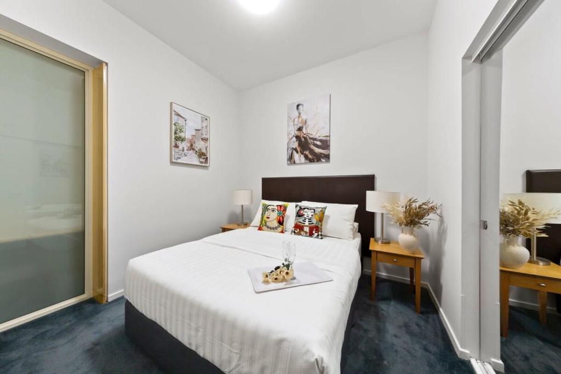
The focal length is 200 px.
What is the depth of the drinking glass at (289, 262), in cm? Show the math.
Edge pixels: (289, 241), (290, 279)
True size ≈ 24.8 cm
Size in pixels = √((290 - 289)² + (279 - 241)²) = 38 px
Depth = focal length · true size / size in pixels = 200 · 24.8 / 38 = 130.5 cm
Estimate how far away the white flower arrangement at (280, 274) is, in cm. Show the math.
Edge pixels: (262, 276), (293, 270)
True size ≈ 18.6 cm
Size in pixels = √((293 - 262)² + (276 - 270)²) = 32 px
Depth = focal length · true size / size in pixels = 200 · 18.6 / 32 = 116.3 cm
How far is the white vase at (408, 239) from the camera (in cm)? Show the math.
Edge pixels: (408, 226), (408, 251)
True size ≈ 24.3 cm
Size in pixels = 251 - 226 = 25 px
Depth = focal length · true size / size in pixels = 200 · 24.3 / 25 = 194.4 cm
